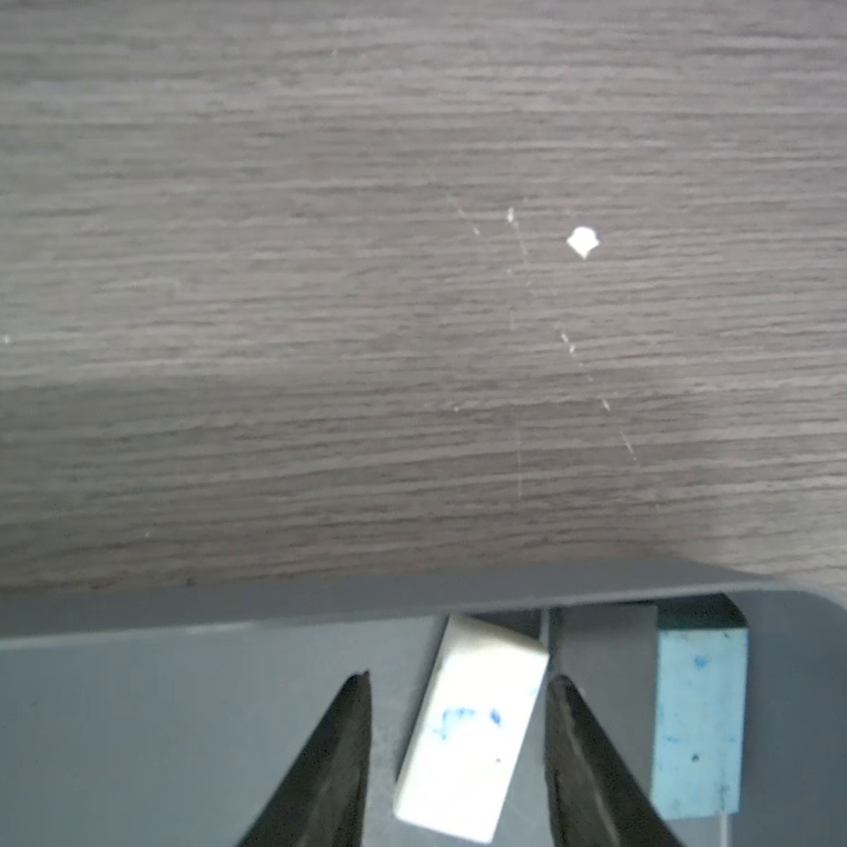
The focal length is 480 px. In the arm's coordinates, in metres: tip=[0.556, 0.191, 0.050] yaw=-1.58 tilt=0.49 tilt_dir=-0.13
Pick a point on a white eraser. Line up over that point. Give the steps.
White eraser: pixel (474, 733)
Where the gripper would land: (468, 637)
Offset right in the picture ≈ 0.001 m
Offset up in the picture ≈ -0.014 m
Picture right, in the arm's axes = (cos(yaw), sin(yaw)) = (cos(-1.58), sin(-1.58)) = (-0.009, -1.000)
Picture up, in the arm's axes = (-sin(yaw), cos(yaw)) = (1.000, -0.009)
Move = offset right × picture right + offset up × picture up = 0.001 × (-0.009, -1.000) + (-0.014) × (1.000, -0.009) = (-0.014, -0.001) m
New position = tip + move = (0.556, 0.191) + (-0.014, -0.001) = (0.542, 0.190) m
Length of the move = √((-0.014)² + (-0.001)²) = 0.014 m
Already lined up (within 0.02 m)? 0.014 < 0.02, so yes
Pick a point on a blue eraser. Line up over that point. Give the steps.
Blue eraser: pixel (697, 718)
Where the gripper would land: (468, 637)
Offset right in the picture ≈ 0.056 m
Offset up in the picture ≈ -0.015 m
Picture right, in the arm's axes = (cos(yaw), sin(yaw)) = (cos(-1.58), sin(-1.58)) = (-0.009, -1.000)
Picture up, in the arm's axes = (-sin(yaw), cos(yaw)) = (1.000, -0.009)
Move = offset right × picture right + offset up × picture up = 0.056 × (-0.009, -1.000) + (-0.015) × (1.000, -0.009) = (-0.016, -0.056) m
New position = tip + move = (0.556, 0.191) + (-0.016, -0.056) = (0.540, 0.135) m
Length of the move = √((-0.016)² + (-0.056)²) = 0.058 m
Already lined up (within 0.02 m)? 0.058 ≥ 0.02, so no
